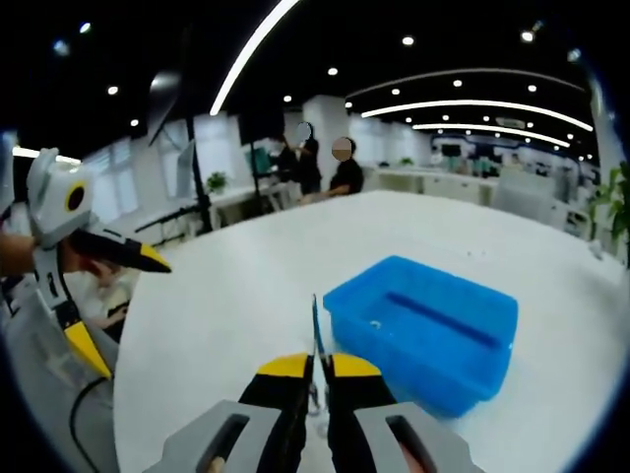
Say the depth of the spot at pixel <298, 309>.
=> About 0.26 m
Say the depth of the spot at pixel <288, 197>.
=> About 2.26 m
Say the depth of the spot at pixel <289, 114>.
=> About 3.63 m
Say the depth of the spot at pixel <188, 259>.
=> About 0.47 m
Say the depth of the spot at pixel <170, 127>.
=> About 2.78 m
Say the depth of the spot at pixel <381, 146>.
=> About 4.41 m
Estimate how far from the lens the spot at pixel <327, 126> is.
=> About 3.25 m
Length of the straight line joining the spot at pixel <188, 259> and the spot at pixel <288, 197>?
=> About 1.90 m
